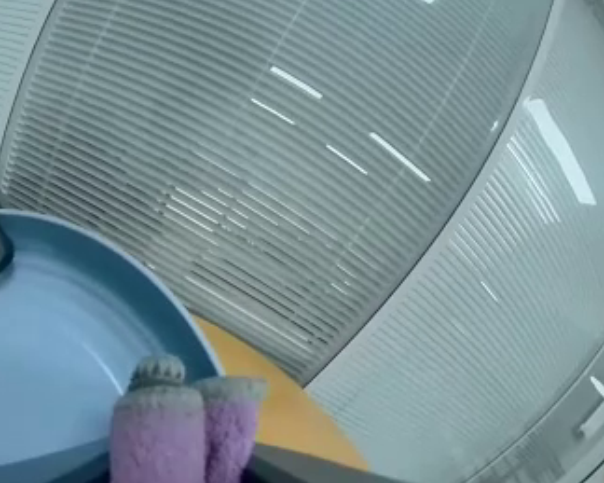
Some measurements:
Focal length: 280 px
(1) How far from the camera would you say the spot at pixel [353, 75] is? (Unit: mm) Leave out the unit.
Solution: 631
(2) Estimate the camera's range to the spot at pixel [386, 347]. (Unit: mm) Leave out the unit.
Solution: 785
(3) Give me the range from the camera to the cloth @ [157, 480]. (Unit: mm) Leave out the unit.
Solution: 44
(4) Could you work out the distance between the spot at pixel [411, 172] and the cloth @ [157, 480]? (Unit: mm) Leave out the unit.
Solution: 746
(5) camera to the spot at pixel [112, 200] distance pls
(Unit: mm) Leave out the unit.
Solution: 586
(6) Can you tell how far the spot at pixel [204, 228] is from the camera? (Unit: mm) Leave out the unit.
Solution: 645
